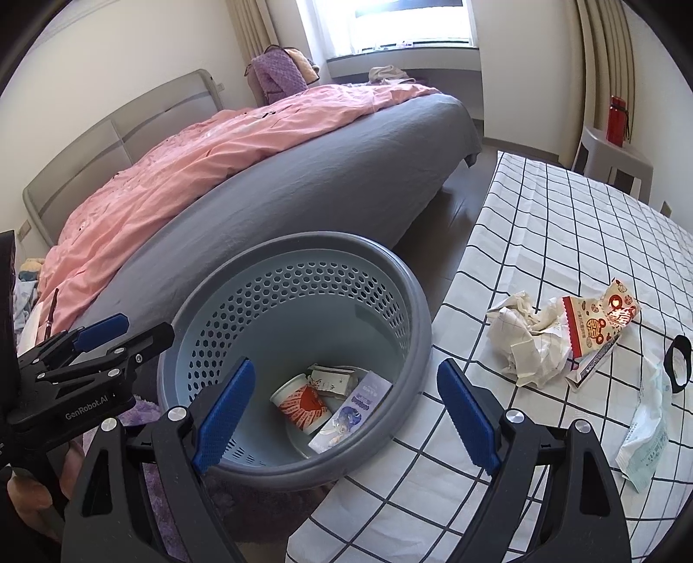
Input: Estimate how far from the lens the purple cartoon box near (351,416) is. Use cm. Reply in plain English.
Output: The purple cartoon box near (351,416) lies at roughly 35.2cm from the camera.
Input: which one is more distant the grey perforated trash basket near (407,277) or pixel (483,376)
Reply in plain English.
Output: In this photo, of the grey perforated trash basket near (407,277) and pixel (483,376), the more distant one is the grey perforated trash basket near (407,277).
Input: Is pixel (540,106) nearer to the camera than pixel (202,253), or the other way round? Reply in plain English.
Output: Between pixel (540,106) and pixel (202,253), the nearer to the camera turns out to be pixel (202,253).
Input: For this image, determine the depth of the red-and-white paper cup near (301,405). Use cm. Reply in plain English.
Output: Relative to the camera, the red-and-white paper cup near (301,405) sits at a depth of 35.9cm.
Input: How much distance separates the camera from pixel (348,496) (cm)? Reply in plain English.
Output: Pixel (348,496) has a depth from the camera of 13.2cm.
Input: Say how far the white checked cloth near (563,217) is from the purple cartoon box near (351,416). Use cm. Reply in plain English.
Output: The Euclidean distance from the white checked cloth near (563,217) to the purple cartoon box near (351,416) measures 41.9cm.
